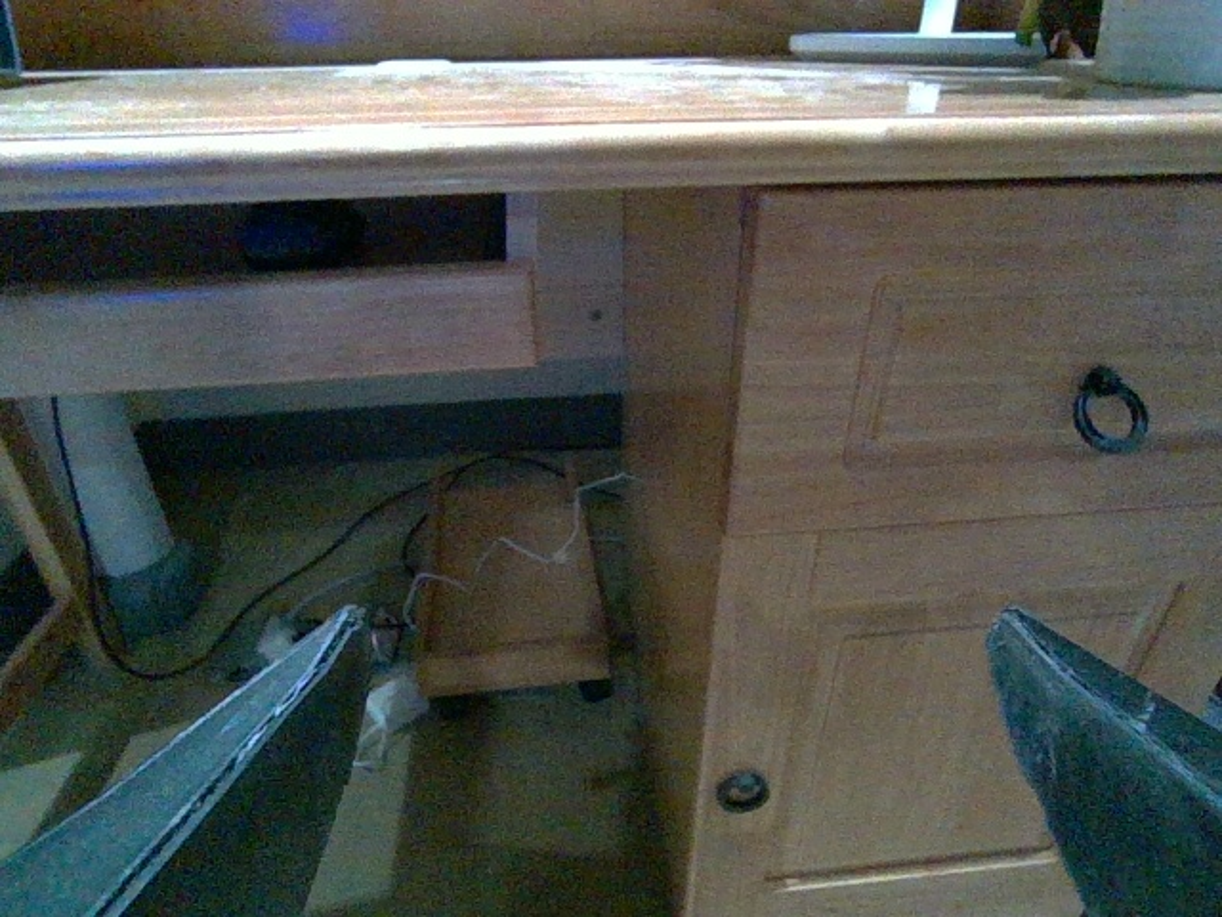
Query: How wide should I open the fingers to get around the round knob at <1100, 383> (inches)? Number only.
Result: 1.7
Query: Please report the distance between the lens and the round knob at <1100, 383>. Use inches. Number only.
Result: 15.3
